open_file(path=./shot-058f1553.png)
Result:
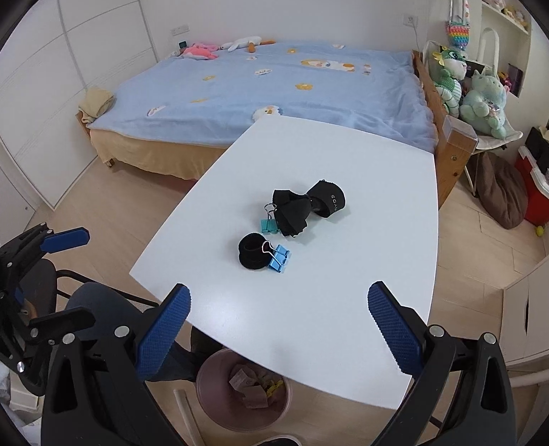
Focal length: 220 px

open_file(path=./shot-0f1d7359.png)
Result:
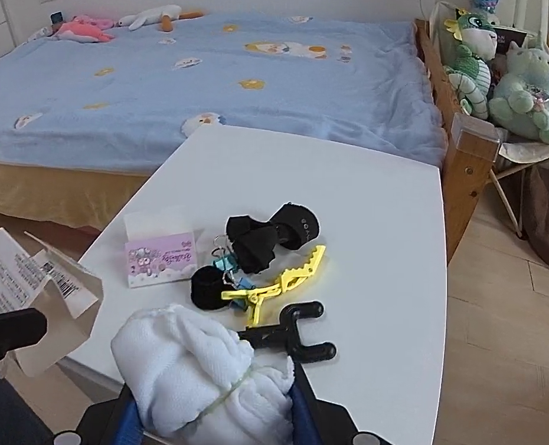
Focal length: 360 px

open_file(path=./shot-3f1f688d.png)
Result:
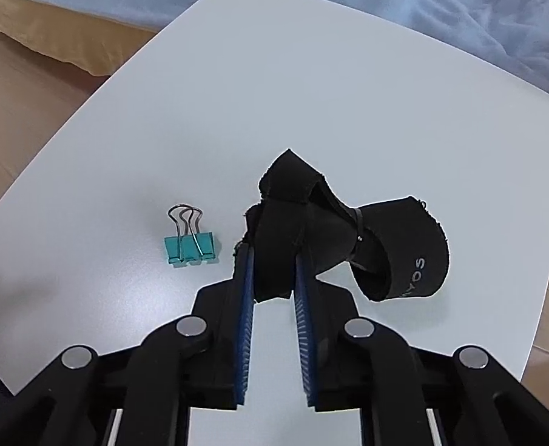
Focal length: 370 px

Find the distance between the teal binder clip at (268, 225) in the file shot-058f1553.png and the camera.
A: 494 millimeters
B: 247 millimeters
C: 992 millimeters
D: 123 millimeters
B
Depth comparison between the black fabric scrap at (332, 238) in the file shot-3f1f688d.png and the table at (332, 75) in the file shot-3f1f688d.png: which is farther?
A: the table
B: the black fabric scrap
A
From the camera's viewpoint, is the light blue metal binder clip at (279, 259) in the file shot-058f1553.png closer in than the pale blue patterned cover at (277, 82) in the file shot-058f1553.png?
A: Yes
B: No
A
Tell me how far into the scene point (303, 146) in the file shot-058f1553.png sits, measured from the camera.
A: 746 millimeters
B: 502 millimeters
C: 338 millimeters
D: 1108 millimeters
C
